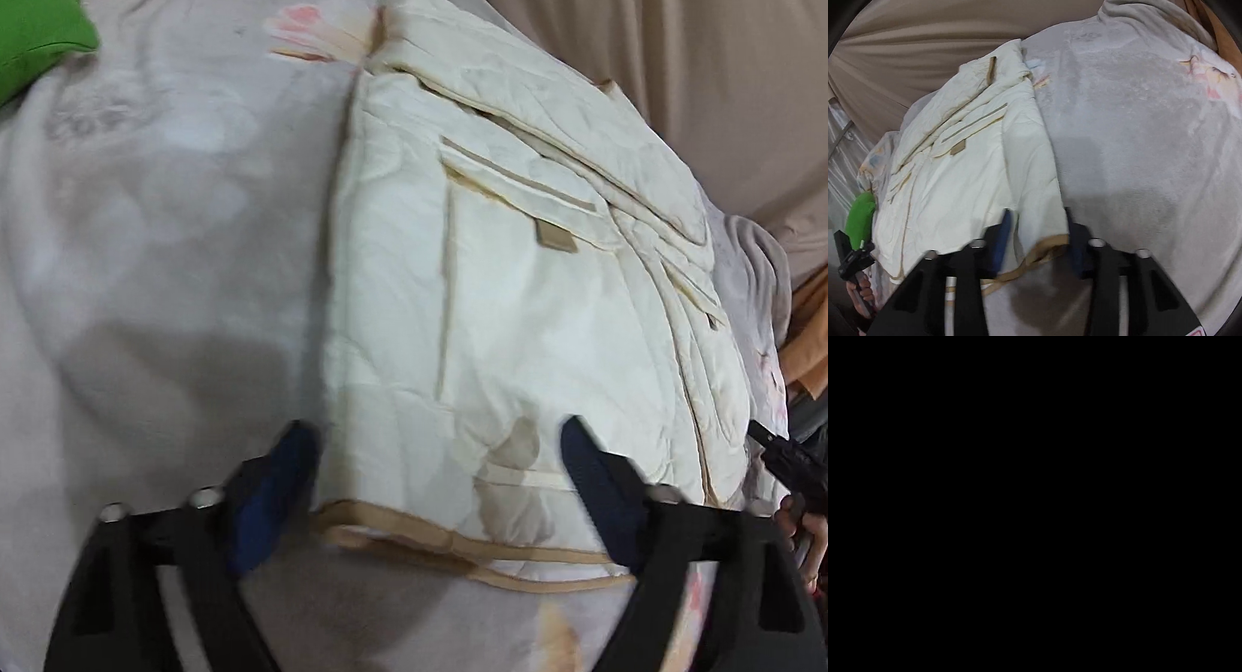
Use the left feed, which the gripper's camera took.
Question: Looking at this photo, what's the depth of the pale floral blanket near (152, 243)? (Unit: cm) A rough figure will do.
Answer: 12 cm

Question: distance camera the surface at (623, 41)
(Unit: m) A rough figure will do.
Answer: 0.38 m

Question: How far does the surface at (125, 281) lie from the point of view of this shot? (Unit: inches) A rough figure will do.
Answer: 4 in

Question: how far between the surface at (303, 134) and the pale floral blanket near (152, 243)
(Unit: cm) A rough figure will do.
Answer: 11 cm

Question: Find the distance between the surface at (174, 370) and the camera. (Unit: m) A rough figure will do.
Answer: 0.11 m

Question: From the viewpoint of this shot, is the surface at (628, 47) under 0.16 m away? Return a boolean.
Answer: false

